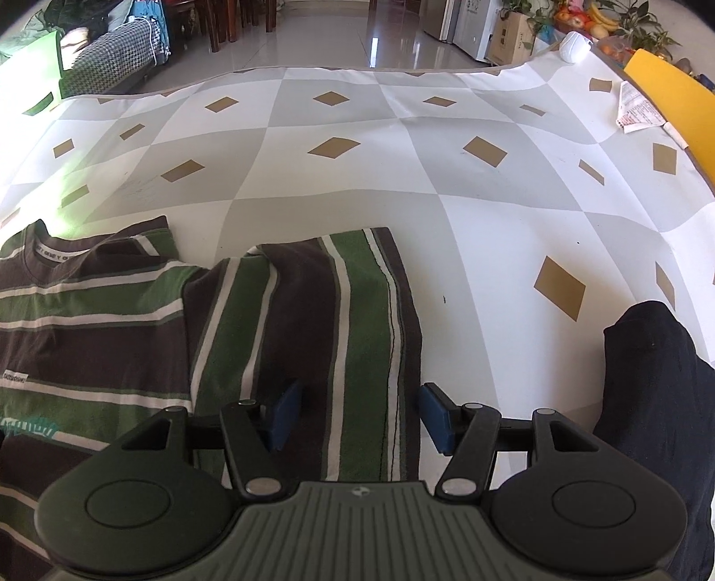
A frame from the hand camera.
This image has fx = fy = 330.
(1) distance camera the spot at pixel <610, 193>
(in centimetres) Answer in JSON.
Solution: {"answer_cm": 30.3}
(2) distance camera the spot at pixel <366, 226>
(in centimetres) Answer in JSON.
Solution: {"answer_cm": 21.9}
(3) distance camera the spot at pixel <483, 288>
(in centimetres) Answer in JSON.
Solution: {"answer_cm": 20.3}
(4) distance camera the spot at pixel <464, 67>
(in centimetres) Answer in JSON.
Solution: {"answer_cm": 145.8}
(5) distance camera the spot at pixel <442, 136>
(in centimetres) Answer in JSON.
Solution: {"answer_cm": 32.0}
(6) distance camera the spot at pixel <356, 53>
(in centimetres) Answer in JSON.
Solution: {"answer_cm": 146.0}
